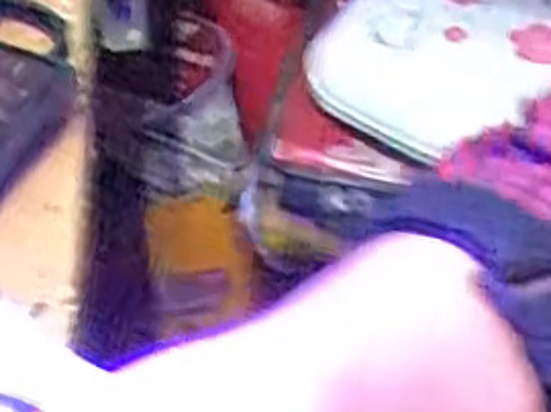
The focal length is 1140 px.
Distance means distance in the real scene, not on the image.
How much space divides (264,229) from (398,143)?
0.338 ft

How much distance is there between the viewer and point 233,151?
97.1cm

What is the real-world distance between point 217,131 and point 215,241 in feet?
0.322

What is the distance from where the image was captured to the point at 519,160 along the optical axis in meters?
0.273

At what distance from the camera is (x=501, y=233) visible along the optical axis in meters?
0.250

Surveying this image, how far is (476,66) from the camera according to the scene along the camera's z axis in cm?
72.7

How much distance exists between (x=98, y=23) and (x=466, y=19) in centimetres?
24.0

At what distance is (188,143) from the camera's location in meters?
0.971

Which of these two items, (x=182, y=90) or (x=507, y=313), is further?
(x=182, y=90)

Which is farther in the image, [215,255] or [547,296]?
[215,255]

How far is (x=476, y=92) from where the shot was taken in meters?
0.751

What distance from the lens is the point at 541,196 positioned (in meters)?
0.260

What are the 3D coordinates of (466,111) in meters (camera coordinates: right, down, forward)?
(0.126, -0.063, 0.769)

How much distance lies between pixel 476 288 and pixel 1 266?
0.246 metres

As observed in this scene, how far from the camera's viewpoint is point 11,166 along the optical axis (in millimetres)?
453

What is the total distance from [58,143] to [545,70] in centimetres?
36.8

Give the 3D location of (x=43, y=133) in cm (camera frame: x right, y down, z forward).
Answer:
(-9.5, -3.0, 46.3)

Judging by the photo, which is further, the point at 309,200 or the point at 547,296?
the point at 309,200

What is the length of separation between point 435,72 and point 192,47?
1.174ft

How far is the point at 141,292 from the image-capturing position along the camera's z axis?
987mm

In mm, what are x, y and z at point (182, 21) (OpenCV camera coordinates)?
(-87, -173, 1068)

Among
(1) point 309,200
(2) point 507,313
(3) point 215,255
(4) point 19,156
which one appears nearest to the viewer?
(2) point 507,313

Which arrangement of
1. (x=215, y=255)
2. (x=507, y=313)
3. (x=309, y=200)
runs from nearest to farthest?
(x=507, y=313), (x=309, y=200), (x=215, y=255)
